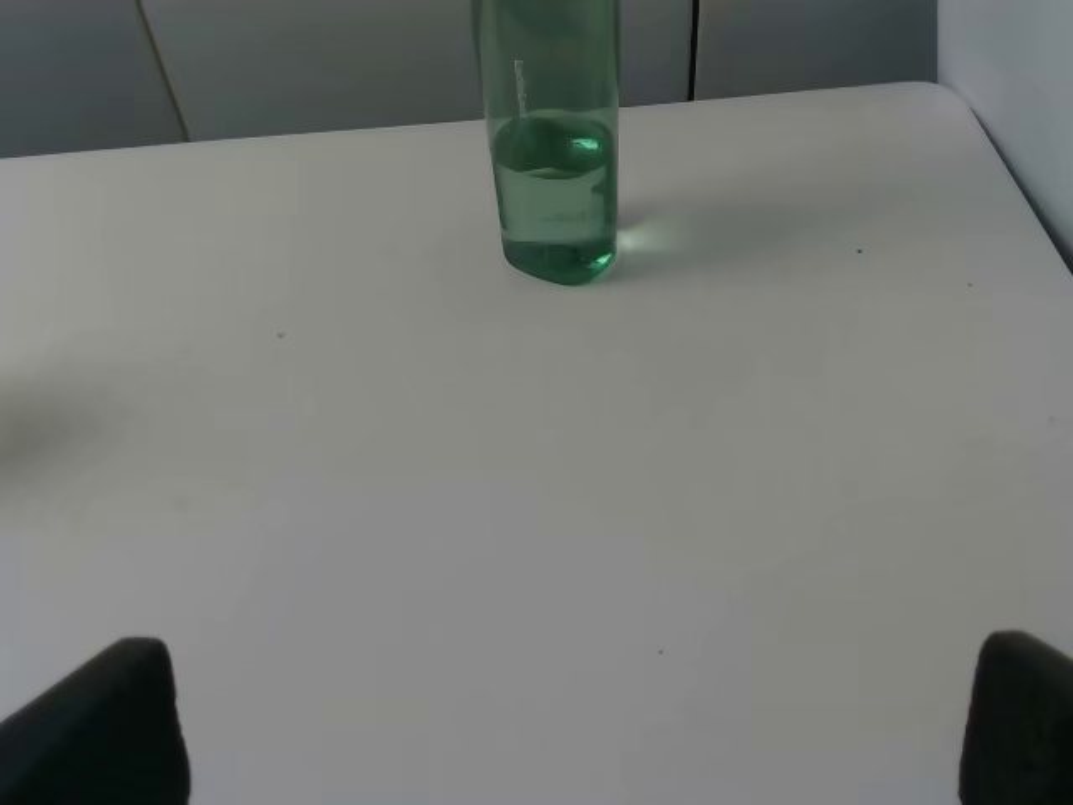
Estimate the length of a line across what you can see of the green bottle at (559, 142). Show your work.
Actual size ≈ 6.3 cm
Opposite edges: (490, 142), (616, 142)
Size in pixels = 616 - 490 = 126 px
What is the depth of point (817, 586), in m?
0.416
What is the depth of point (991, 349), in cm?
49.9
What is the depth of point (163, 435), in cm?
49.8
